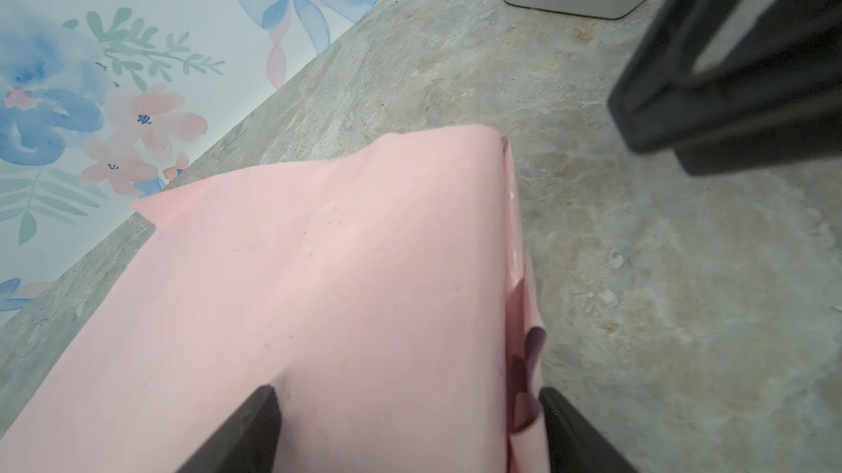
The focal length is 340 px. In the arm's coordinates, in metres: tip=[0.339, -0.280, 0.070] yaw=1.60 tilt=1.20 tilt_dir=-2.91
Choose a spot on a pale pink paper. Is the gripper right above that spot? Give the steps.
Pale pink paper: at (338, 280)
Spot straight below the gripper: (477, 438)
Offset right in the picture ~ -0.018 m
Offset up in the picture ~ 0.034 m
Picture right, in the arm's axes = (cos(yaw), sin(yaw)) = (cos(1.60), sin(1.60)) = (-0.029, 1.000)
Picture up, in the arm's axes = (-sin(yaw), cos(yaw)) = (-1.000, -0.029)
Move = offset right * picture right + offset up * picture up = -0.018 * (-0.029, 1.000) + 0.034 * (-1.000, -0.029) = (-0.033, -0.019) m
New position = tip + move = (0.339, -0.280) + (-0.033, -0.019) = (0.306, -0.299) m
Length of the move = sqrt((-0.033)**2 + (-0.019)**2) = 0.038 m
Lined up (within 0.02 m)? 0.038 >= 0.02, so no
